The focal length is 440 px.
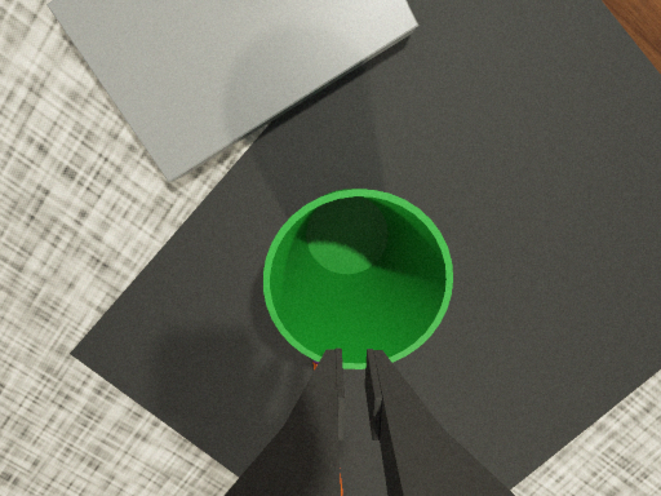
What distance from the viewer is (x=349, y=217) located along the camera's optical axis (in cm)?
27.9

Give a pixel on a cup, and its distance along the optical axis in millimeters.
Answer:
(358, 277), 282 millimeters

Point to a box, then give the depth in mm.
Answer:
(221, 62), 236 mm

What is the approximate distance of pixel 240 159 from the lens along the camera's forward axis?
0.27m

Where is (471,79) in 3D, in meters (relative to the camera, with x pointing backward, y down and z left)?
(-0.262, -0.101, -0.085)

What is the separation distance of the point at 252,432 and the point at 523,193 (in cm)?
25.3

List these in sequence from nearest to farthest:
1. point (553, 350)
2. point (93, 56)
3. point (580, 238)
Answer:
point (93, 56) < point (580, 238) < point (553, 350)

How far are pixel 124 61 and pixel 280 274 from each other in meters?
0.14

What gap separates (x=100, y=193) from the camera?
277 mm

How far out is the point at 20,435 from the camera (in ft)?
1.06

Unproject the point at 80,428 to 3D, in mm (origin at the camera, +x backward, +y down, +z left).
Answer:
(-321, 132, 183)

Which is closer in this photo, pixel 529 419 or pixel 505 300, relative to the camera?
pixel 505 300

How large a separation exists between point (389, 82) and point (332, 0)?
56 millimetres

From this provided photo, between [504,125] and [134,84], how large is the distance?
0.22 m

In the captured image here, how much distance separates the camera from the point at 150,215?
281mm

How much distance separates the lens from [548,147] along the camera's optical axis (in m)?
0.27

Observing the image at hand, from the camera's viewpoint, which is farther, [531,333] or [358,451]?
[358,451]

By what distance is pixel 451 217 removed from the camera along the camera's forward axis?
0.28 metres

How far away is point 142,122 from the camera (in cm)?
24.4
